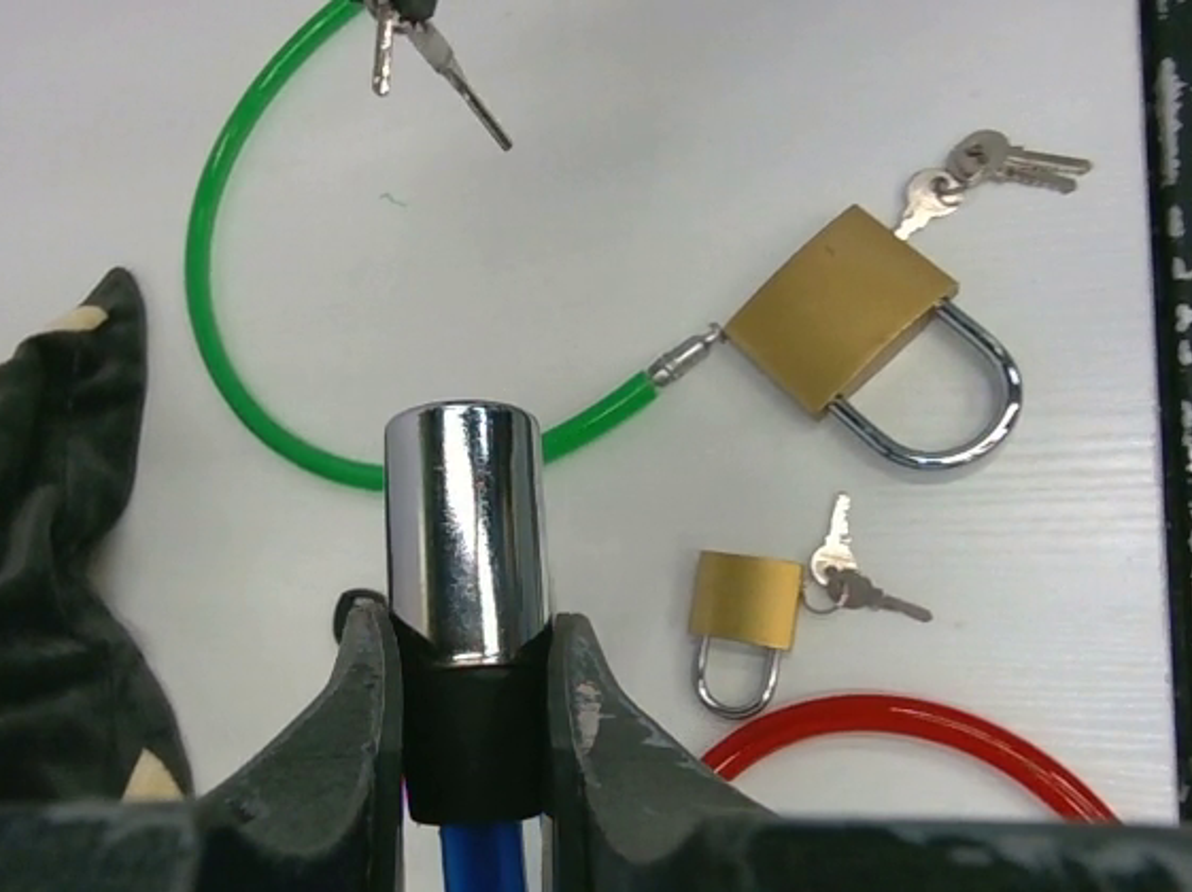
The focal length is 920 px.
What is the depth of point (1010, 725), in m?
0.295
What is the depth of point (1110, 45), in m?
0.325
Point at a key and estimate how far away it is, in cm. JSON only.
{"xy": [931, 192], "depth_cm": 33.8}
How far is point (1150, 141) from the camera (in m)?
0.313
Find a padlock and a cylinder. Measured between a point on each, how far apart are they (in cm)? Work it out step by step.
Padlock: at (850, 298), depth: about 32.9 cm
Cylinder: at (462, 447), depth: about 13.2 cm
Difference across the image: about 14.8 cm
Depth difference = 32.9 - 13.2 = 19.7 cm
Distance = sqrt(difference across the image^2 + depth difference^2) = sqrt(14.8^2 + 19.7^2) = 24.6 cm
